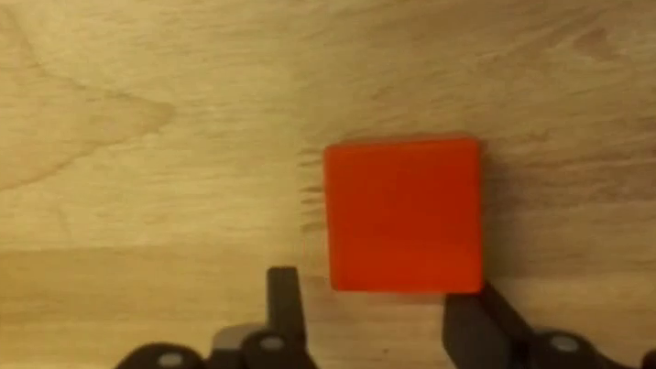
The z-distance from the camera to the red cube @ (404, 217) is 6 inches.
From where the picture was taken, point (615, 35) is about 6 inches away.
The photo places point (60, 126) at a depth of 7 inches.
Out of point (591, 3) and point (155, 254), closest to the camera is point (591, 3).
